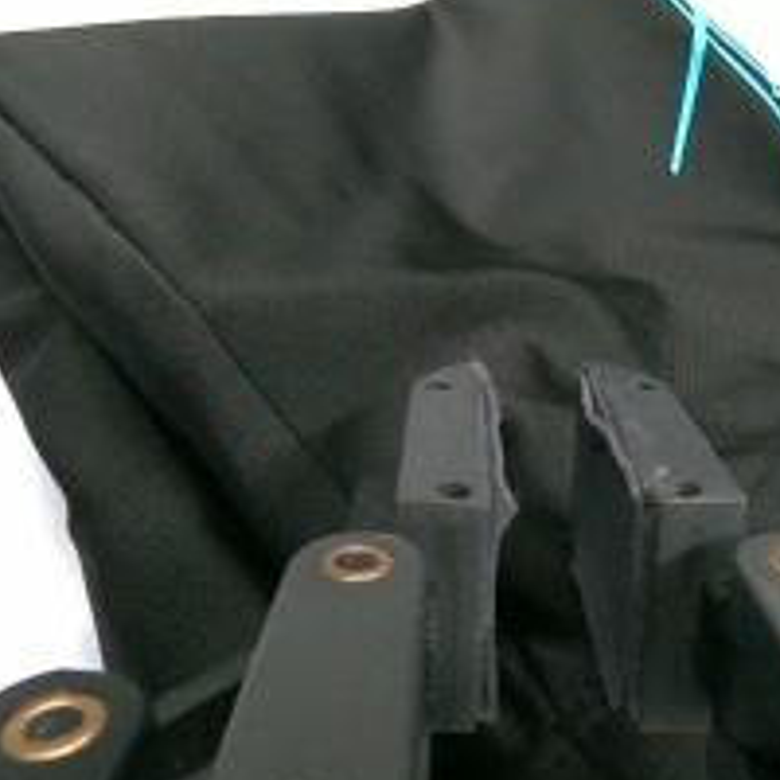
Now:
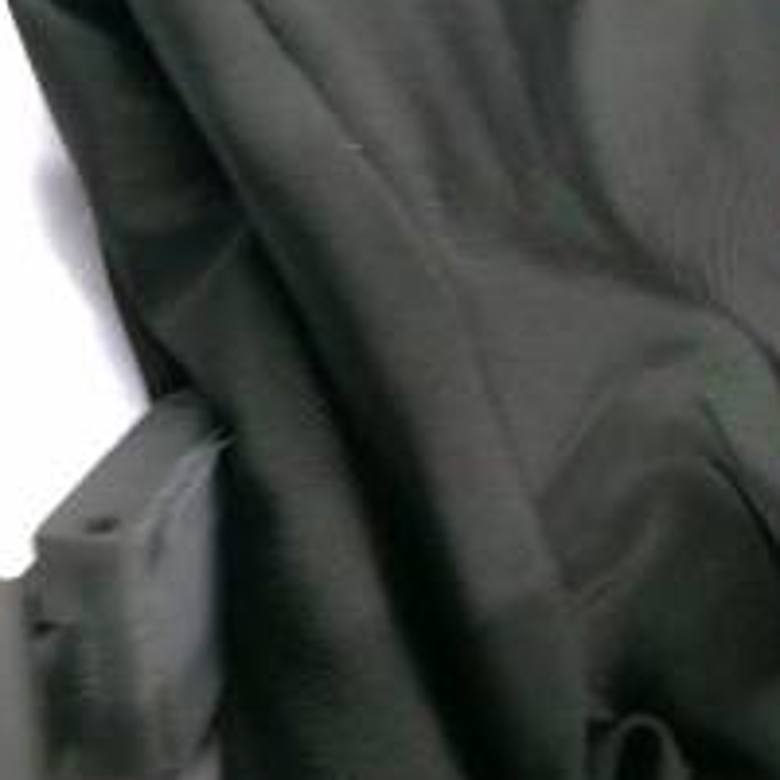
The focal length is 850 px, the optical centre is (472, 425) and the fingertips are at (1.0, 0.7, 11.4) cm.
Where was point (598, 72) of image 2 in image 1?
[448, 103]
